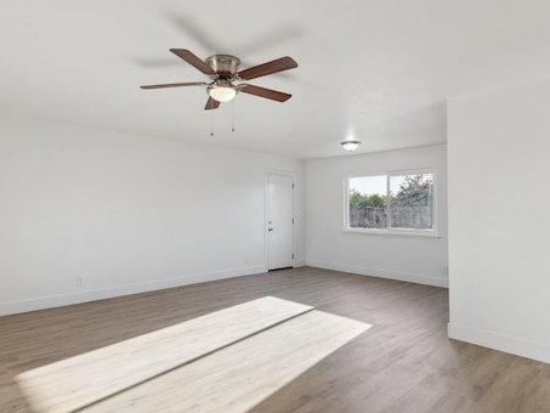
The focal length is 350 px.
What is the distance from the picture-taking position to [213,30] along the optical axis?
230cm

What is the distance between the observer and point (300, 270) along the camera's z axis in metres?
7.92

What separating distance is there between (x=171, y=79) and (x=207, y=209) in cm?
361

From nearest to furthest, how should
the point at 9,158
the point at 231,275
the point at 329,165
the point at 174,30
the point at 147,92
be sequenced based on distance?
the point at 174,30 → the point at 147,92 → the point at 9,158 → the point at 231,275 → the point at 329,165

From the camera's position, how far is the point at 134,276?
5.43 meters

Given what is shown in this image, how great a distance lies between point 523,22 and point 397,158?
4793 millimetres

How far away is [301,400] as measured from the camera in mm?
2588

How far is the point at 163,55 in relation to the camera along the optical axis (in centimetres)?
263

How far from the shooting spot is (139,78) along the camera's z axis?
10.1 feet

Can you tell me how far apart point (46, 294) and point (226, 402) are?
345 centimetres

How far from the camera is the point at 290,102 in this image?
3.97 meters

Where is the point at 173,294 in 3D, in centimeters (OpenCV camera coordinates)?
(-166, 141, 544)

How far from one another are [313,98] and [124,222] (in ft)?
11.5

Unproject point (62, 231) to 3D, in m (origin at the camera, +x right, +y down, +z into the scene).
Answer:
(-3.05, 0.36, 4.63)

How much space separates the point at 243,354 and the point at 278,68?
2.57 meters

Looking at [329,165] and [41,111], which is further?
[329,165]

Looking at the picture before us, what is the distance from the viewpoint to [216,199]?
6.70m

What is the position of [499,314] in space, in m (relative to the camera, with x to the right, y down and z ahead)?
(2.18, 1.05, 3.73)

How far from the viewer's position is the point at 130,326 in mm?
3945

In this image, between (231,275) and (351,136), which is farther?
(231,275)

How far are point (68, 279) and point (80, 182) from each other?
1.42 m

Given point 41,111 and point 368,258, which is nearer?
point 41,111

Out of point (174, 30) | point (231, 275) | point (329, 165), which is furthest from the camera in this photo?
point (329, 165)
